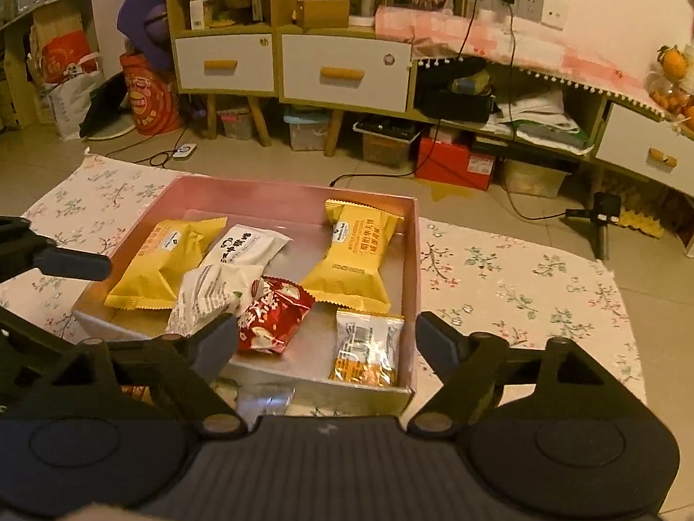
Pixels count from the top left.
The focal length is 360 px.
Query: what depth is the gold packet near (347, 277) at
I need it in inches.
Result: It's about 10.8 inches away.
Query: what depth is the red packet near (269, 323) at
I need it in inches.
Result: It's about 9.6 inches away.
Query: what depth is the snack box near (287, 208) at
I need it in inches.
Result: It's about 14.6 inches away.
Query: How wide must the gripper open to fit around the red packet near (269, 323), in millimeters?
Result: The red packet near (269, 323): about 38 millimeters.
